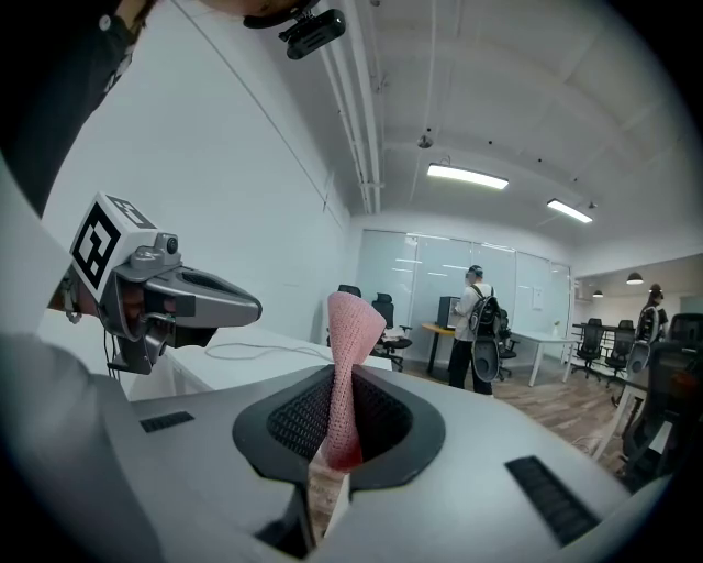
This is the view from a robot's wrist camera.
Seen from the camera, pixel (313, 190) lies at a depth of 163.4 centimeters.
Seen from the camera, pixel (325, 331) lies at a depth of 262.0 centimeters.
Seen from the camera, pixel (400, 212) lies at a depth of 306.5 centimeters.
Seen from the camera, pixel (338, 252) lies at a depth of 275.3 centimeters.
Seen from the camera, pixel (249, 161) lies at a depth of 78.8 centimeters.
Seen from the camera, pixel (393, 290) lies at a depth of 302.8 centimeters.
